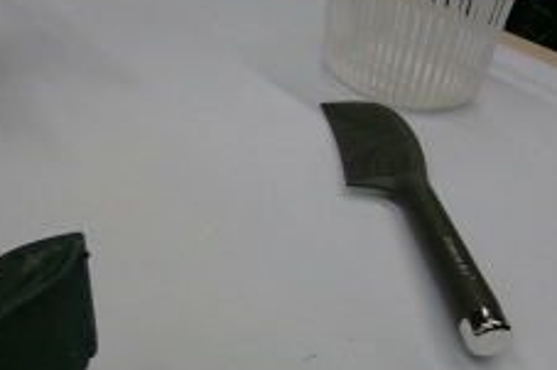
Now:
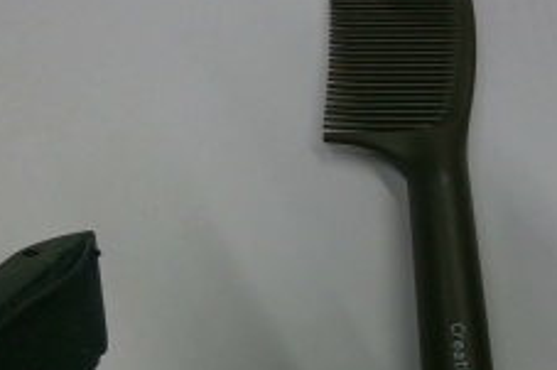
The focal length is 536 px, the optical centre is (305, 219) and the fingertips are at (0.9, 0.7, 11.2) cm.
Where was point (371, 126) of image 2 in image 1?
[370, 175]
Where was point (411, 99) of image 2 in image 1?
[391, 164]
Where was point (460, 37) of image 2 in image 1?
[410, 141]
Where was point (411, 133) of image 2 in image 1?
[394, 177]
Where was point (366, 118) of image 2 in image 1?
[366, 172]
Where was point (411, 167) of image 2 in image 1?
[399, 193]
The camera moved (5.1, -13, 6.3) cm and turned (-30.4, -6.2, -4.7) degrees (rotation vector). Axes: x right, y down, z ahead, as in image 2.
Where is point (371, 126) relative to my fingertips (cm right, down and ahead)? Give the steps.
In image 1: (370, 175)
Lens distortion: small
With the camera's turn undone = (370, 175) rotated by (30.4, 6.2, 4.7) degrees = (470, -152)
Shift in y = -152 − 126 = -278 px
Pixels from centre = -152 − 219 = -371 px
Depth = (focal length × move down − pixels from centre × move ahead) ÷ shift = (536 × (-13) − (-371) × 6.3) ÷ (-278) = (-6968 − (-2337.3)) ÷ (-278) = -4630.7 ÷ (-278) = 16.7 cm
Right of the camera = (x − centre x) × depth ÷ focal length = (371 − 305) × 16.7 ÷ 536 = 2.1 cm
Down from the camera = (y − centre y) × depth ÷ focal length = (126 − 219) × 16.7 ÷ 536 = -2.9 cm
From the fingertips = (right, down, depth) − fingertips = (2.1, -2.9, 16.7) − (0.9, 0.7, 11.2) = (1.2, -3.6, 5.5) cm
Is that point where the fingertips would close? no
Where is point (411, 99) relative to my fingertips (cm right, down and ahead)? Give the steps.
In image 1: (391, 164)
Lens distortion: small
With the camera's turn undone = (391, 164) rotated by (30.4, 6.2, 4.7) degrees = (500, -168)
Shift in y = -168 − 99 = -267 px
Pixels from centre = -168 − 219 = -387 px
Depth = (focal length × move down − pixels from centre × move ahead) ÷ shift = (536 × (-13) − (-387) × 6.3) ÷ (-267) = (-6968 − (-2438.1)) ÷ (-267) = -4529.9 ÷ (-267) = 17.0 cm
Right of the camera = (x − centre x) × depth ÷ focal length = (411 − 305) × 17.0 ÷ 536 = 3.4 cm
Down from the camera = (y − centre y) × depth ÷ focal length = (99 − 219) × 17.0 ÷ 536 = -3.8 cm
From the fingertips = (right, down, depth) − fingertips = (3.4, -3.8, 17.0) − (0.9, 0.7, 11.2) = (2.5, -4.5, 5.8) cm
Is that point where the fingertips would close? no
